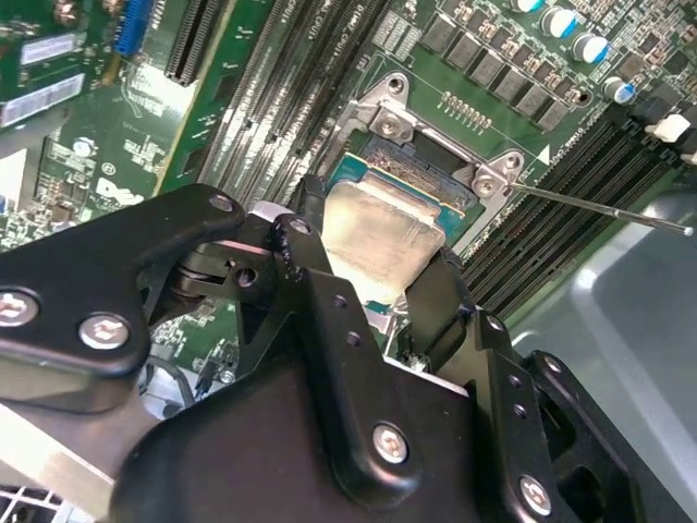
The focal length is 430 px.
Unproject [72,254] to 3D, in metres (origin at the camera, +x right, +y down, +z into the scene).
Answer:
(-0.044, -0.001, 0.069)

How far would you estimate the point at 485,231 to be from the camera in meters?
0.19

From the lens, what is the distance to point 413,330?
5.57 inches

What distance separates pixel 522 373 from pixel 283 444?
61mm

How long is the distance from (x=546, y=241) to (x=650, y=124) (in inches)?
2.36

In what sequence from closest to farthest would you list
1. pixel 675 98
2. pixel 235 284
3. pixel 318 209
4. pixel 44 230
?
pixel 235 284 < pixel 318 209 < pixel 675 98 < pixel 44 230

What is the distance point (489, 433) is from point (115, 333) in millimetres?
64

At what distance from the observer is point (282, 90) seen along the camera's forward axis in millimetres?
155

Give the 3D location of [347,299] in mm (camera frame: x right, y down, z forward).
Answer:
(0, 8, 87)

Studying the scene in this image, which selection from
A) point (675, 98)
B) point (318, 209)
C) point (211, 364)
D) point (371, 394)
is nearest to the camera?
point (371, 394)

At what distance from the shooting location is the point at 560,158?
0.17 meters

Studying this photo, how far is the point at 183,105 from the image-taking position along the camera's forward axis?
6.33 inches

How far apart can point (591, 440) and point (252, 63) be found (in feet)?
0.49

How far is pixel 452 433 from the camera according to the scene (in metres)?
0.08

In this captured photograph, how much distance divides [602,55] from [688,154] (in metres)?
0.05

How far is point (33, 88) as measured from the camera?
0.354 ft

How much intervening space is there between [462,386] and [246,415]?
0.06 m

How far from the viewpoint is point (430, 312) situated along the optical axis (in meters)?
0.14

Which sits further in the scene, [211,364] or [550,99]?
[211,364]

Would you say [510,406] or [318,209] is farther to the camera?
[318,209]

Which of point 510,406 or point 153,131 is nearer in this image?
point 510,406

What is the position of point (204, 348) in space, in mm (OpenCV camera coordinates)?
(-78, 48, 236)

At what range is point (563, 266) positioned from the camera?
0.20 meters
